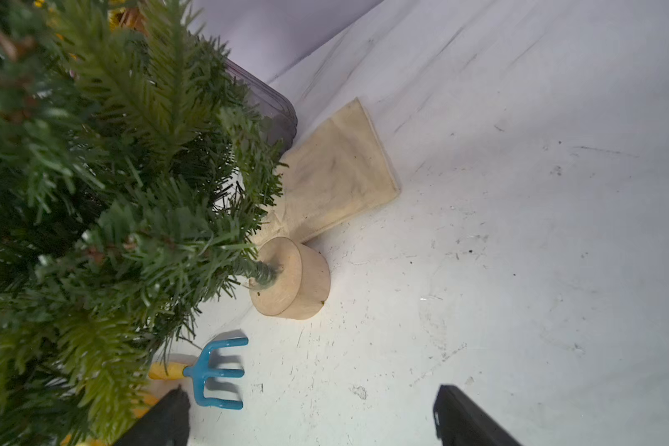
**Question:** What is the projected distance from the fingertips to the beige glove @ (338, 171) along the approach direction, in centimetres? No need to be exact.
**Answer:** about 27 cm

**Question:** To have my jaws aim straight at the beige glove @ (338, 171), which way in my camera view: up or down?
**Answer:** up

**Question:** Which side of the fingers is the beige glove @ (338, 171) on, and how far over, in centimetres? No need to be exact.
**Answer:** right by 3 cm

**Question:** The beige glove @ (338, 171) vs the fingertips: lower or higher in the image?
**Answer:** higher

